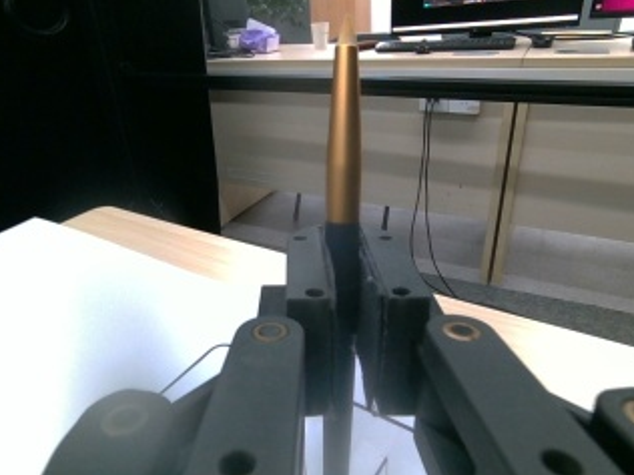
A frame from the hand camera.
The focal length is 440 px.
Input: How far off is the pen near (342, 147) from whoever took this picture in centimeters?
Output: 10
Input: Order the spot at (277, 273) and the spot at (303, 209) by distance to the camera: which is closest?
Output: spot at (277, 273)
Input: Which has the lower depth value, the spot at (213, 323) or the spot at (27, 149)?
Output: spot at (213, 323)
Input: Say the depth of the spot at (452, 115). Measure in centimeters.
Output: 131
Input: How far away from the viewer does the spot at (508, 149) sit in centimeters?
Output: 128
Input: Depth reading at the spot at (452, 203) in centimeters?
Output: 144
